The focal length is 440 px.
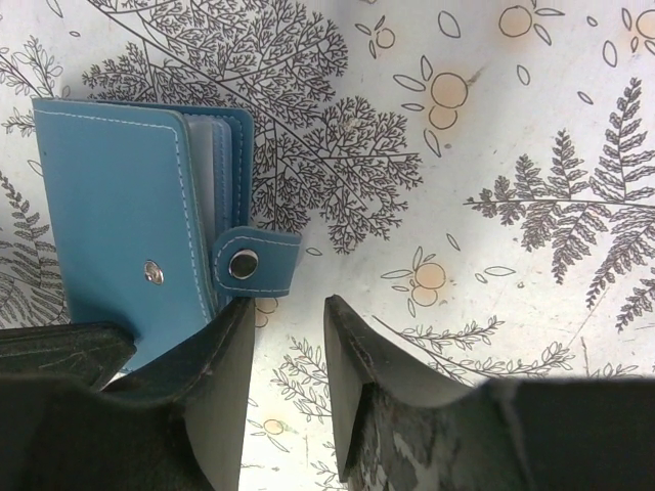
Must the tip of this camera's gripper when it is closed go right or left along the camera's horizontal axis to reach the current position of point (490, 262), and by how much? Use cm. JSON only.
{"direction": "right", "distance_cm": 6.7}

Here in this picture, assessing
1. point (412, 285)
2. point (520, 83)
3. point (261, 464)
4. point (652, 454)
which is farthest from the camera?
point (261, 464)

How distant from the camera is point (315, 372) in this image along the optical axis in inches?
6.83

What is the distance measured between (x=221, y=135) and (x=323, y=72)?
3.9cm

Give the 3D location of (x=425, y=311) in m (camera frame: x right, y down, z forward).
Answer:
(0.034, 0.023, 0.159)

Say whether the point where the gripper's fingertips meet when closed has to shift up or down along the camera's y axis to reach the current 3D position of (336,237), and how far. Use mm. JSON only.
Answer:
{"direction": "up", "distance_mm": 23}

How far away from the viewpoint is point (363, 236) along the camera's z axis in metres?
0.153

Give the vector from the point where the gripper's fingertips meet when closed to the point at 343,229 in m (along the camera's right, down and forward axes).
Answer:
(0.019, -0.025, 0.005)

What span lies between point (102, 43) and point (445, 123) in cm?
11.7

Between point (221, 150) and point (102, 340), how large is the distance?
0.262ft

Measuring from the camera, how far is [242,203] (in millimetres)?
139

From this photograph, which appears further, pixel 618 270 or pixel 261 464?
pixel 261 464

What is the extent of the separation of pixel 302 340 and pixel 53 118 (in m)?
0.113

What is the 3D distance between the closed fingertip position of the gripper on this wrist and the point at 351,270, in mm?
26

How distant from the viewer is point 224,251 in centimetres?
12.1

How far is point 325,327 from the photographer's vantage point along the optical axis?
0.141 metres

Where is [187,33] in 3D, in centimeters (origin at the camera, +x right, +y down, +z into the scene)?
(-4.6, -6.9, 14.0)

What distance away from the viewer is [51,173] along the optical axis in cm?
13.7

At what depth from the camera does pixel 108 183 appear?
126 mm

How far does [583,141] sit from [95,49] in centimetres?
15.9

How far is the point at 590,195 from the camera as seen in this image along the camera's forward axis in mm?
139

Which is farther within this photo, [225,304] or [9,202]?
[9,202]

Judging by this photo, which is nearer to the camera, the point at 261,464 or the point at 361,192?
the point at 361,192

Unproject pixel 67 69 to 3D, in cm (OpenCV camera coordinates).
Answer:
(-9.3, -6.3, 14.9)

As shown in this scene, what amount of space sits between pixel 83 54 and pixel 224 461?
0.463 feet

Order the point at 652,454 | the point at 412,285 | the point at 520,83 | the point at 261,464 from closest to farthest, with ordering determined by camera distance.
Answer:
the point at 652,454 → the point at 520,83 → the point at 412,285 → the point at 261,464

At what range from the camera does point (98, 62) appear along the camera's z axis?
147 mm
